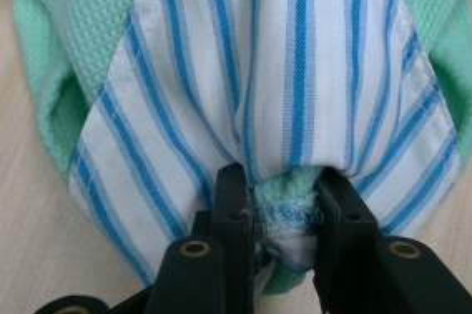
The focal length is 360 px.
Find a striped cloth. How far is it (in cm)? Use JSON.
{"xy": [271, 75], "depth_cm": 7.9}
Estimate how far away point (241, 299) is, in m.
0.077
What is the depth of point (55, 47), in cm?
10.9
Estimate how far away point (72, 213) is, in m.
0.115
